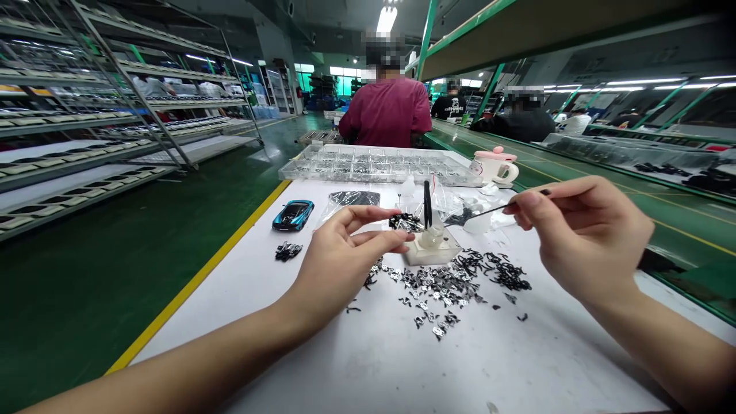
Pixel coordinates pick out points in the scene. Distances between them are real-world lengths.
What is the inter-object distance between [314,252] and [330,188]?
0.31m

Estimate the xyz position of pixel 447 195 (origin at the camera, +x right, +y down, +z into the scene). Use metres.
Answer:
(0.144, -0.030, 0.365)

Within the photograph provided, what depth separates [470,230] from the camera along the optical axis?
0.33m

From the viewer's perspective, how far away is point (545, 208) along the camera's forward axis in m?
0.13

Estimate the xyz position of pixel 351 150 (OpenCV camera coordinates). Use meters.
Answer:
(-0.086, -0.274, 0.668)

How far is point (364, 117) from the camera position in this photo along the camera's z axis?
1.04 m

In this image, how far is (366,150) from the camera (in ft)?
2.21

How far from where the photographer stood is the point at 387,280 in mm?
225

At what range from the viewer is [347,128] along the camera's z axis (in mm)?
1160

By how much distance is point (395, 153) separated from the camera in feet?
2.20

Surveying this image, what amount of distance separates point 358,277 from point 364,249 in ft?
0.08

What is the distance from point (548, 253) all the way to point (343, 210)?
16.5 centimetres

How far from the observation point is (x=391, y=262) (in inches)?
9.81

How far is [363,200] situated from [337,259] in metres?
0.25

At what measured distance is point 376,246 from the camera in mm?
133

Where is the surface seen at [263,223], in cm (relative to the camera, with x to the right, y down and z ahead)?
(-18.6, 3.6, 30.2)
